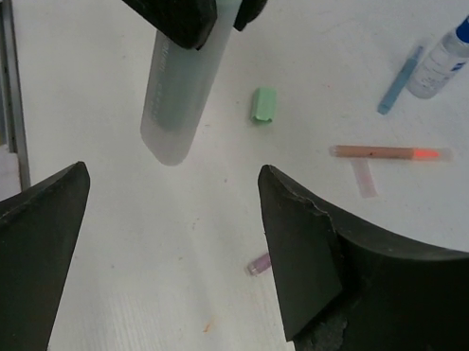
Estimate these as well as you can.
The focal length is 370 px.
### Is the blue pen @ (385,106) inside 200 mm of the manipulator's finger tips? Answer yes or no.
no

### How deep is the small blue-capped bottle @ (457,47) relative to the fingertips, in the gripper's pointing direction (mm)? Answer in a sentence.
For the fingertips to be even with the small blue-capped bottle @ (457,47), the arm must advance 196 mm.

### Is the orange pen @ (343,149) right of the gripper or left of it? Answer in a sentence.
Compared with the jaws, the orange pen @ (343,149) is off to the right.

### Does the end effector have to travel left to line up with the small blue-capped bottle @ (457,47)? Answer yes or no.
no

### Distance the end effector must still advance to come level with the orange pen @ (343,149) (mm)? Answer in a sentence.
The forward offset of the orange pen @ (343,149) from the gripper's fingertips along the tool axis is 147 mm.

